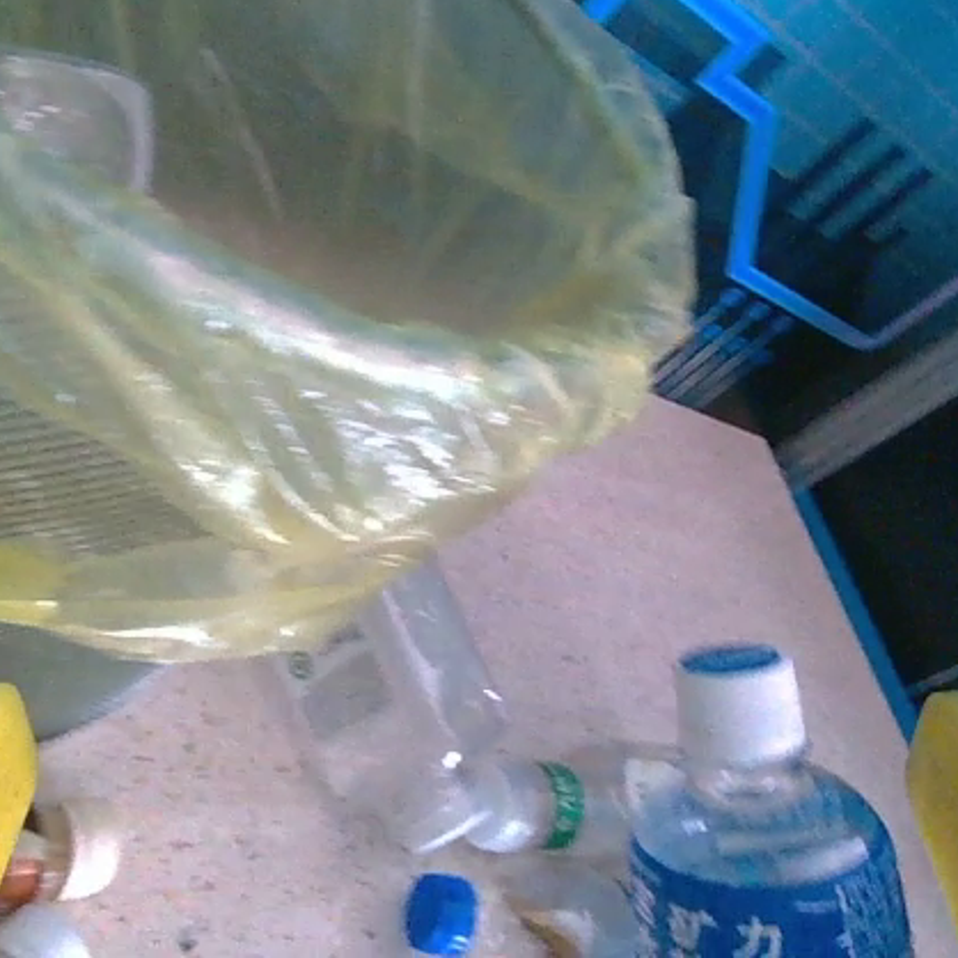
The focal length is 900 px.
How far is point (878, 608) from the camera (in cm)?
87.2
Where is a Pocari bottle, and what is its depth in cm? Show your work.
Pixel: (759, 860)
Edge pixels: (642, 802), (867, 802)
Span in the image = 867 - 642 = 225 px
Actual span ≈ 5.6 cm
Depth = focal length · actual span / span in the image = 900 · 5.6 / 225 = 22.4 cm
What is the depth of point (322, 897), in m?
0.372
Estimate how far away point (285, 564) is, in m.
0.171
